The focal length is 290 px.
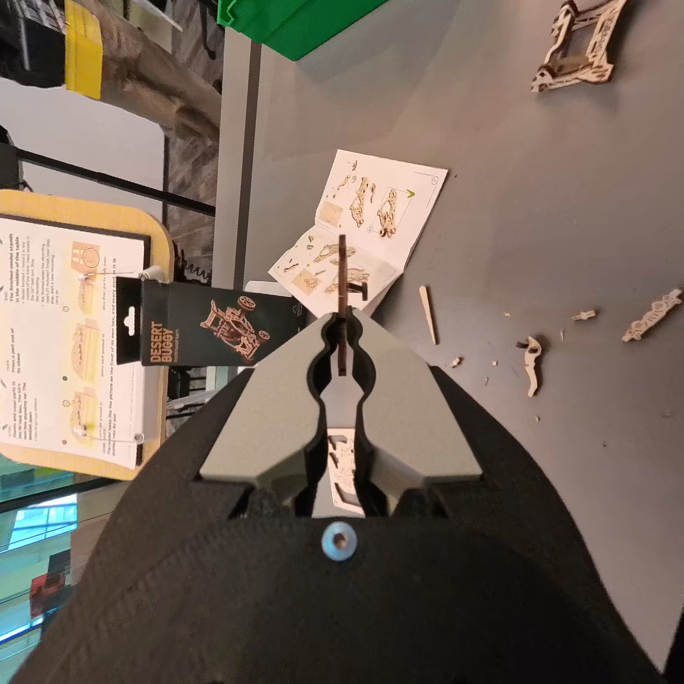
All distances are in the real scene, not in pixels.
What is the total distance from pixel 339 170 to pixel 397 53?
0.113 meters

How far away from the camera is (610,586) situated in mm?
167

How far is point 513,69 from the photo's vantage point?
20.3cm

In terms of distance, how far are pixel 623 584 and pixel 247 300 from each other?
0.377 meters

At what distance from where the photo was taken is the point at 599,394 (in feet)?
0.556

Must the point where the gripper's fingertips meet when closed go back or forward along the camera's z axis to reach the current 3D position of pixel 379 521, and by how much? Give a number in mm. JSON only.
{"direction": "back", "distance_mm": 100}

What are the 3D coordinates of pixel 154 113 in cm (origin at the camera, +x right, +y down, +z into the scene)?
(-102.6, -125.0, 157.2)

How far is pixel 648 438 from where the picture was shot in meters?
0.155

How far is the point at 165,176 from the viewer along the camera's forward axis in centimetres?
391.0

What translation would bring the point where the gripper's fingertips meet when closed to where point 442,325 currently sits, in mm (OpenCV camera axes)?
(85, 1, 92)

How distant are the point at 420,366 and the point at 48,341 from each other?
0.461 m

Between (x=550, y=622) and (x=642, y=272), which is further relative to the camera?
(x=642, y=272)

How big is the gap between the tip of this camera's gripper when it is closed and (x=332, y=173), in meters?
0.269

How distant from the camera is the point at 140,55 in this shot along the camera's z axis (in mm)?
1413

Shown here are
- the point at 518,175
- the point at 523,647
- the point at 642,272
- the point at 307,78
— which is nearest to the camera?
the point at 523,647

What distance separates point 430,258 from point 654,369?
15.9 cm

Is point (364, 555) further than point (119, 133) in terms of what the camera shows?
No

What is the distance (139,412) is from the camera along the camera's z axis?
0.340 metres

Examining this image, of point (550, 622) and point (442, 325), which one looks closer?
point (550, 622)

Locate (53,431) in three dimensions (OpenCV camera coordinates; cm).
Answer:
(-37.1, 11.6, 36.9)

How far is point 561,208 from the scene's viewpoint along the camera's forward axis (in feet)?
0.600

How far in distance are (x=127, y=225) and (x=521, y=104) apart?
0.391 meters

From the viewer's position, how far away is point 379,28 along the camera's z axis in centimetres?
29.3

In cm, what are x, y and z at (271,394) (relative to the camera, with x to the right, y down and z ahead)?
(-2.1, 1.5, 8.4)

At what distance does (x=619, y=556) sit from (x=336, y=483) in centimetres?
24.8

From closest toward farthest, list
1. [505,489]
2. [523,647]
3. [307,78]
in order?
[523,647], [505,489], [307,78]

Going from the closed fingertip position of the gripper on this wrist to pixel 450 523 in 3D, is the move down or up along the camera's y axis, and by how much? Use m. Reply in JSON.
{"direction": "down", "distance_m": 0.048}
